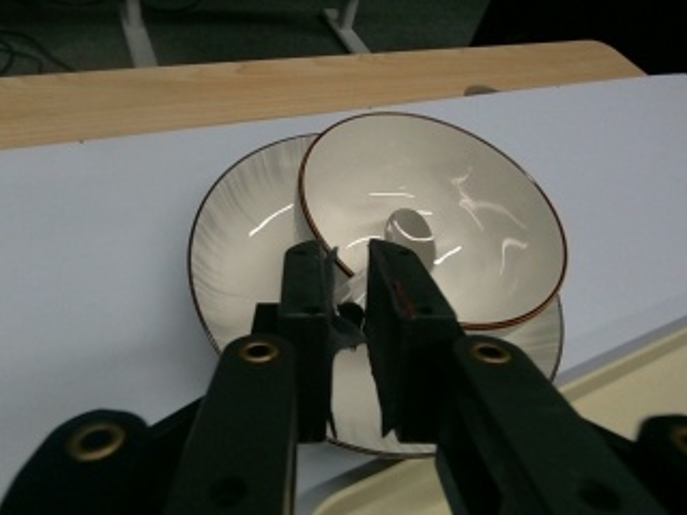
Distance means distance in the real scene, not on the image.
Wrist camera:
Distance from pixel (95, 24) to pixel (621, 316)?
approximately 1.690 meters

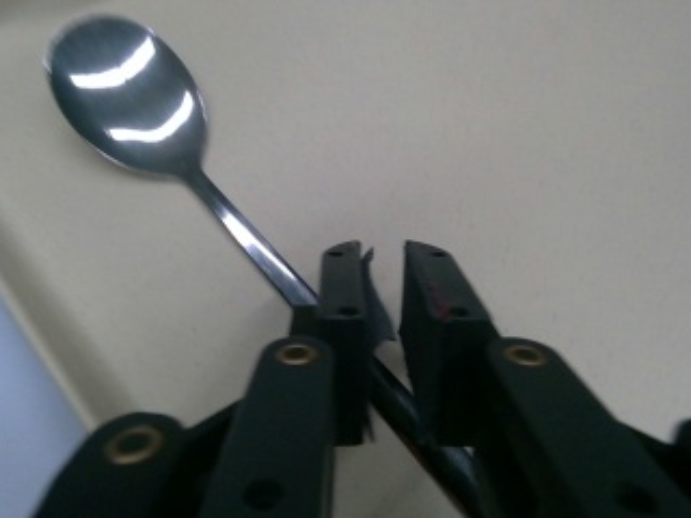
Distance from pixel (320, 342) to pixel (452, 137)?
approximately 0.097 meters

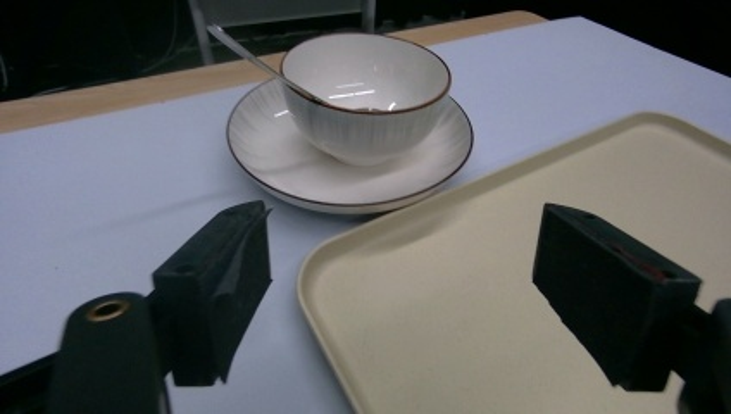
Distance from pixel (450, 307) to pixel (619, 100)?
approximately 0.333 meters

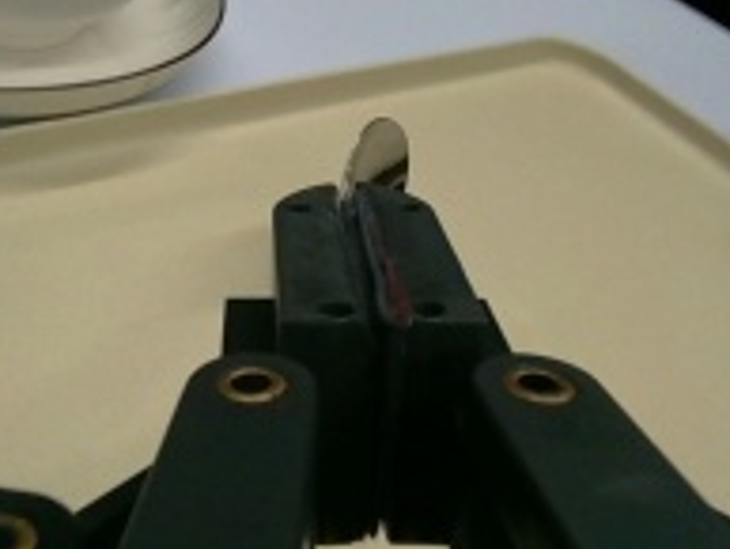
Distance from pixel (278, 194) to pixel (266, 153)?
approximately 0.023 meters

